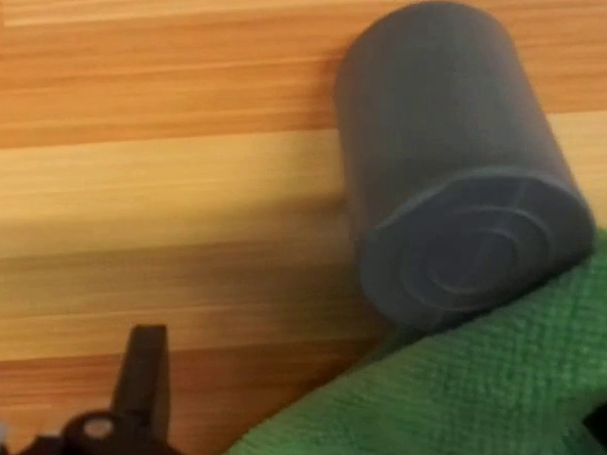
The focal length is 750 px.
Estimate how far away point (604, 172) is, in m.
0.201
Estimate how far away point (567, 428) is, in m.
0.148
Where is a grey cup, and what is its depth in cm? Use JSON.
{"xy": [452, 153], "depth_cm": 14.1}
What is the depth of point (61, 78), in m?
0.195
